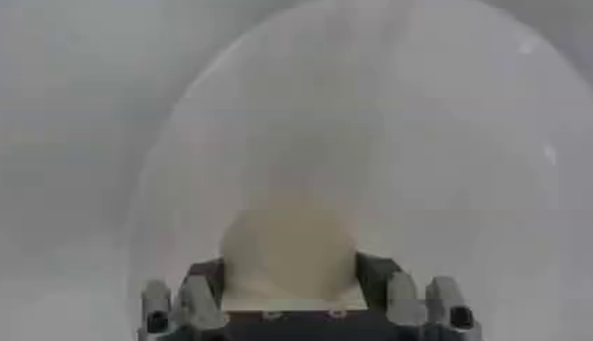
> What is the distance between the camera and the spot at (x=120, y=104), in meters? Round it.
0.24
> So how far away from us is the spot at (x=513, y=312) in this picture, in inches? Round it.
12
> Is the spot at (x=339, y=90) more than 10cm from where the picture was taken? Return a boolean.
True
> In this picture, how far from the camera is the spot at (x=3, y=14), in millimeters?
228
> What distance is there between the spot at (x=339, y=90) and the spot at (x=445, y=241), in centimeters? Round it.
11
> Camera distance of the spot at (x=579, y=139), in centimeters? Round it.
29
